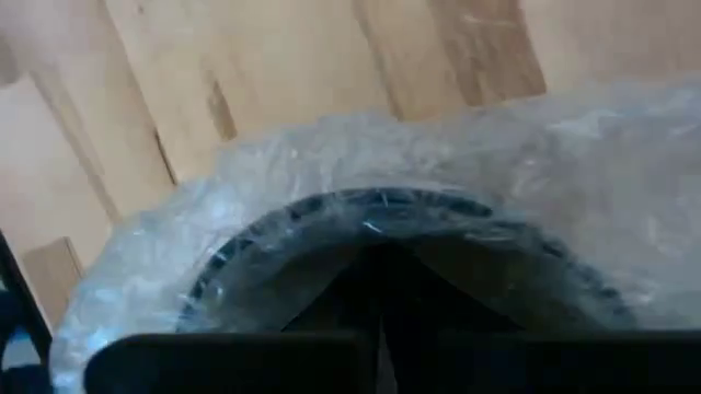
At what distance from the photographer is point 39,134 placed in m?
0.158

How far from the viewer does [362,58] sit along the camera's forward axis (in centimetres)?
12.5

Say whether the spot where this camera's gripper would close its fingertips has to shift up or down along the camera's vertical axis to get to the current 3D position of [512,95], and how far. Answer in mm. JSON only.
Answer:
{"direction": "up", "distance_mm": 53}

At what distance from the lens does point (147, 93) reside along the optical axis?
0.471 feet

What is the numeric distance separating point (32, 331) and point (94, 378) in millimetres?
212

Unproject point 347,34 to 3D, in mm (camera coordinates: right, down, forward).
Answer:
(0, -58, 124)

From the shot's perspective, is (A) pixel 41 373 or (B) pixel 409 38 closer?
(B) pixel 409 38

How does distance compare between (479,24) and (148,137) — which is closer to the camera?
(479,24)

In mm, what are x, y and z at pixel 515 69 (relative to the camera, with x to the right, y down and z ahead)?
(55, -43, 117)

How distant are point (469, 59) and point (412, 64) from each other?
0.062ft

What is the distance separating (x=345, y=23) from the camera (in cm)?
12.3

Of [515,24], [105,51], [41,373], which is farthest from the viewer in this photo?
[41,373]

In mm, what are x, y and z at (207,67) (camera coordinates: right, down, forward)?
(-54, -51, 136)

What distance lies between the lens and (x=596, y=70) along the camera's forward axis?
4.41 inches

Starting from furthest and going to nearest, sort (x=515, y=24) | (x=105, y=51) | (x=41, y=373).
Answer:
(x=41, y=373) → (x=105, y=51) → (x=515, y=24)

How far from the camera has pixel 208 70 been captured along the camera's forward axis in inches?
5.38

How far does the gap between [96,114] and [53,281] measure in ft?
0.297

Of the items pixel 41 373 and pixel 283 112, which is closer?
pixel 283 112

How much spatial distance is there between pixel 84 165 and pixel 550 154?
191 mm

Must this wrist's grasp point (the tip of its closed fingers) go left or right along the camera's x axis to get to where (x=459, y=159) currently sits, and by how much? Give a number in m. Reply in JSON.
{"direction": "right", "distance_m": 0.029}

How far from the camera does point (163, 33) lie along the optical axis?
0.449ft

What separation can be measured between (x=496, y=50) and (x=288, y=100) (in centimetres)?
7.4

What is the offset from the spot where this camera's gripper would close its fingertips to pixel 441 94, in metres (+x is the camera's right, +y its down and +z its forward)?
(0.022, -0.054, 0.013)

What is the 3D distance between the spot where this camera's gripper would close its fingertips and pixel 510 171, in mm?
57

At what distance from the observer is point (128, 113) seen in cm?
14.7

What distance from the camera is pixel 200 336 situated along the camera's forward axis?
34 millimetres

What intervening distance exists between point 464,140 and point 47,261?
7.91 inches
